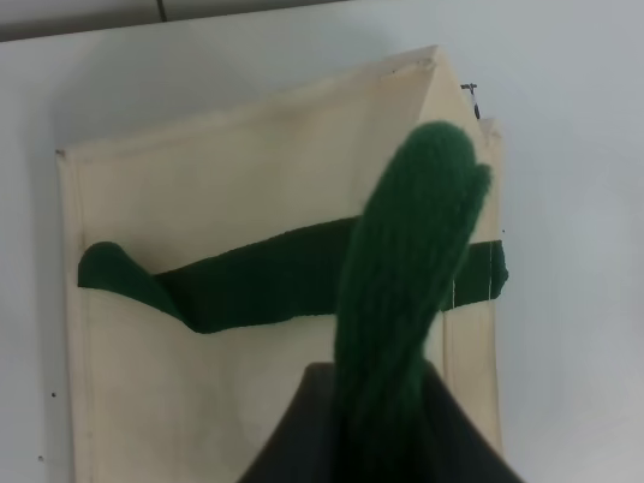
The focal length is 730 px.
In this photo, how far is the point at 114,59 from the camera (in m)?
0.48

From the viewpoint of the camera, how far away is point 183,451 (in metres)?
0.40

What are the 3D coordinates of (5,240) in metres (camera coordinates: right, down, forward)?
(-0.192, 0.000, 0.453)

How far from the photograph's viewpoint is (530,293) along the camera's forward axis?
1.539 ft

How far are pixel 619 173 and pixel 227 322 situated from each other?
0.28m

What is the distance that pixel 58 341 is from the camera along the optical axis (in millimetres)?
443

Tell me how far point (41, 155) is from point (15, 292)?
0.09 meters

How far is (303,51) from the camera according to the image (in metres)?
0.49

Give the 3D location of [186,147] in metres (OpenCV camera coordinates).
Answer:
(-0.081, -0.057, 0.442)

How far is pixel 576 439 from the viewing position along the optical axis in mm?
450

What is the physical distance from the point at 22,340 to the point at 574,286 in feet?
1.13

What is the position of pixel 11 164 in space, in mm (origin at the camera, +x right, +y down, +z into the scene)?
(-193, -48, 463)

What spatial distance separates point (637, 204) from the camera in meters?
0.49

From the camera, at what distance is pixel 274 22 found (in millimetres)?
498

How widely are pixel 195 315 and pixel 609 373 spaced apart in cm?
26.1

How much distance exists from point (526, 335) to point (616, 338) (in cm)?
5.9

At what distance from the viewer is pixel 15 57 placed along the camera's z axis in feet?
1.57
